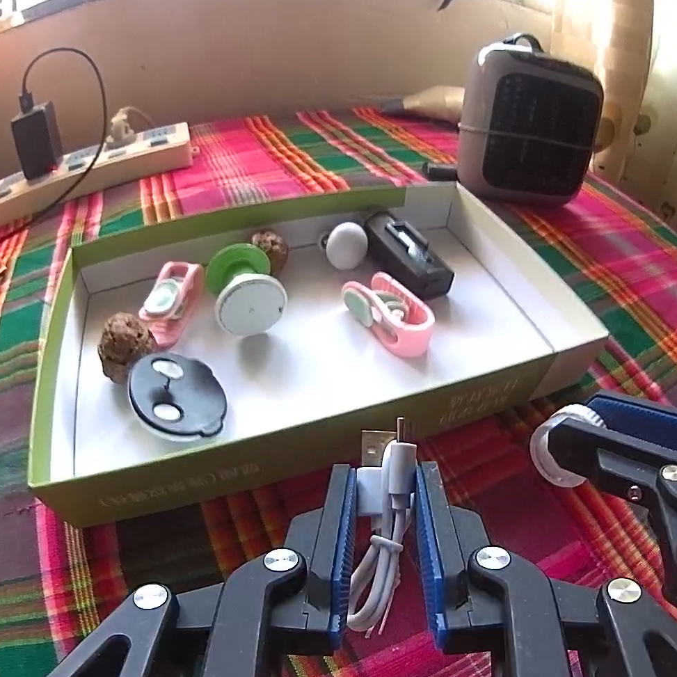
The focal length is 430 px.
After the wrist spins the camera 180 degrees about its viewing axis, where does the power strip appear, left or right? Answer: Right.
Ignoring the half of the frame that the power strip is in, which half remains to look at, right or left? Answer: Right.
